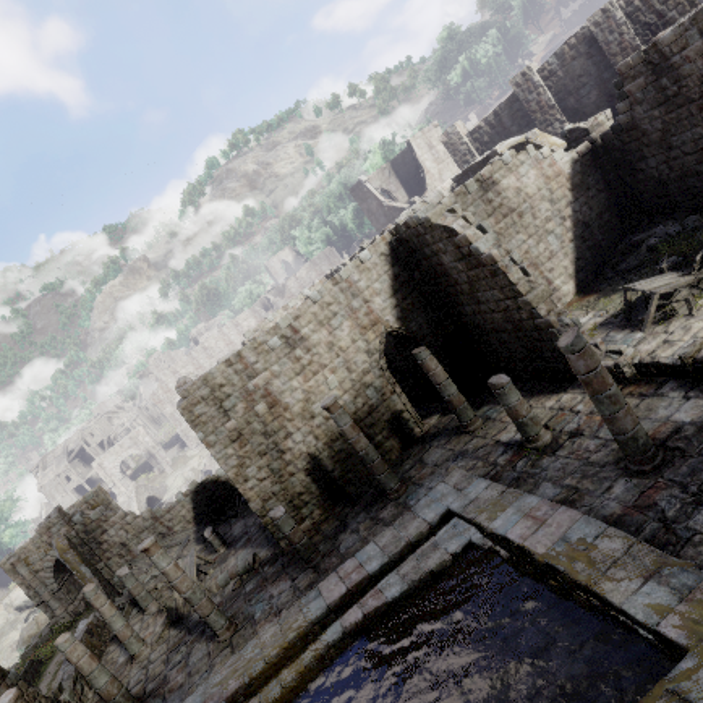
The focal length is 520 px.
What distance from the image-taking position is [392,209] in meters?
41.8

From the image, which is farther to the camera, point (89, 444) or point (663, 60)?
point (89, 444)

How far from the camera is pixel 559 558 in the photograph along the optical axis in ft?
33.0

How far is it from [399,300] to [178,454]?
171 ft

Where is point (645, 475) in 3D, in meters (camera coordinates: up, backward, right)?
(-2.59, -11.15, 5.99)

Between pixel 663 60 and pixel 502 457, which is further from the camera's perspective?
pixel 663 60

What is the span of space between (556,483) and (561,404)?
386 centimetres

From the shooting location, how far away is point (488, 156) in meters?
28.1

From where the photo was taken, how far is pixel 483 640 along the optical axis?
10.1 metres

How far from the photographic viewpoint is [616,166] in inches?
898

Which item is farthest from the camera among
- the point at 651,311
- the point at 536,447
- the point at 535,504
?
the point at 651,311

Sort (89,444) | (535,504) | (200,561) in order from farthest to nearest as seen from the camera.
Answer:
(89,444), (200,561), (535,504)

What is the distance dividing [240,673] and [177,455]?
5591 cm

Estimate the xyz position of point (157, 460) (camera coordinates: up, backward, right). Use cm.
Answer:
(-1403, -6358, -2492)

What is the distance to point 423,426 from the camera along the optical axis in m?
20.5

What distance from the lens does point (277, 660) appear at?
12.6 meters

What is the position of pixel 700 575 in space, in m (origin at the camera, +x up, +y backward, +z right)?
(-3.45, -8.25, 5.28)

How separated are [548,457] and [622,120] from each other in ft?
48.4

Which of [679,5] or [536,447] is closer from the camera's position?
[536,447]

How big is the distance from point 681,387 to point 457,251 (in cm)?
739

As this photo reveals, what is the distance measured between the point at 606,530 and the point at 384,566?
5734 mm

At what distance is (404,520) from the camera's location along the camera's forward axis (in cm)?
1468

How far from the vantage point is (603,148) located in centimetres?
2272
